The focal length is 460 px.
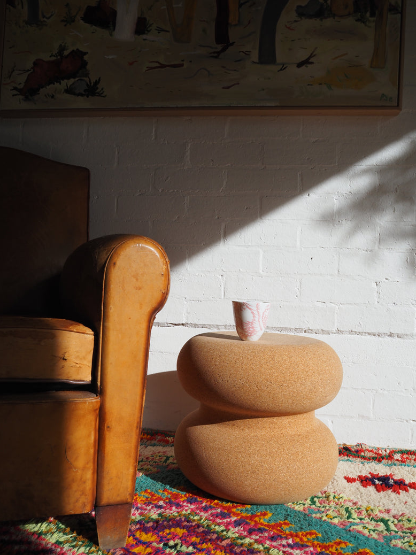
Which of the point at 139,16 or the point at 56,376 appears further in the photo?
the point at 139,16

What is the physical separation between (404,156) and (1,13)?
1.85 meters

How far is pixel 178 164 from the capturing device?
196 cm

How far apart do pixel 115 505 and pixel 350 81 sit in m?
1.70

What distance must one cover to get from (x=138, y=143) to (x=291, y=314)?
0.97 meters

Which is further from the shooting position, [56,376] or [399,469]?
[399,469]

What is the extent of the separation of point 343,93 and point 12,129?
1.42m

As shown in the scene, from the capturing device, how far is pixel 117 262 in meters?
1.09

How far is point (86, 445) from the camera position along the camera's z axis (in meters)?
1.06

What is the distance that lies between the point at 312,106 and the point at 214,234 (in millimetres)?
643

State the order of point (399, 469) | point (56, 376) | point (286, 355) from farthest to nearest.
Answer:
point (399, 469)
point (286, 355)
point (56, 376)

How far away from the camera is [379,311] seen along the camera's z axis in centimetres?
185

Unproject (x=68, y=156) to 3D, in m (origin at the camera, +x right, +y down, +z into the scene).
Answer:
(-0.61, -0.53, 2.03)

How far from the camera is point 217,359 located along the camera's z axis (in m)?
1.32

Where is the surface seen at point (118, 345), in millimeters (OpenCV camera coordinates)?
(-209, 160, 1091)

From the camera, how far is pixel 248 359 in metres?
1.29

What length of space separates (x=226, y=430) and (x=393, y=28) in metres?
1.65

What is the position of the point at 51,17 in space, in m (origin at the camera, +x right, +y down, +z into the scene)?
(-0.68, -1.12, 1.99)

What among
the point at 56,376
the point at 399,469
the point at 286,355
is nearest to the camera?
the point at 56,376

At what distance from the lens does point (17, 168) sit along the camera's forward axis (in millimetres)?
1714

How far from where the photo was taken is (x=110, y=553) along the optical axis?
1.07m

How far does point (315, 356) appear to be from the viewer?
4.36 ft

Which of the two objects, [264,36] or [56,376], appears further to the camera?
[264,36]
